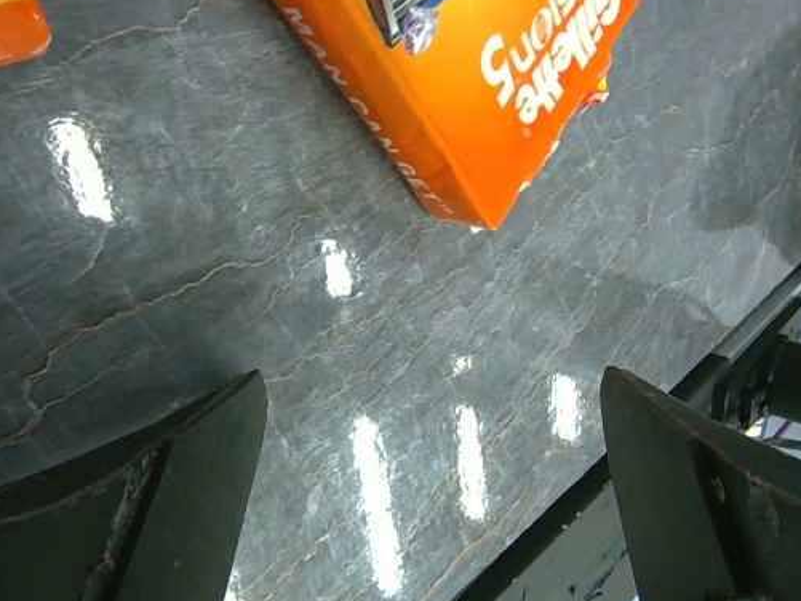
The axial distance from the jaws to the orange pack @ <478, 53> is seventy millimetres.
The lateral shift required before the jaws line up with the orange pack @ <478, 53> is twelve millimetres right.
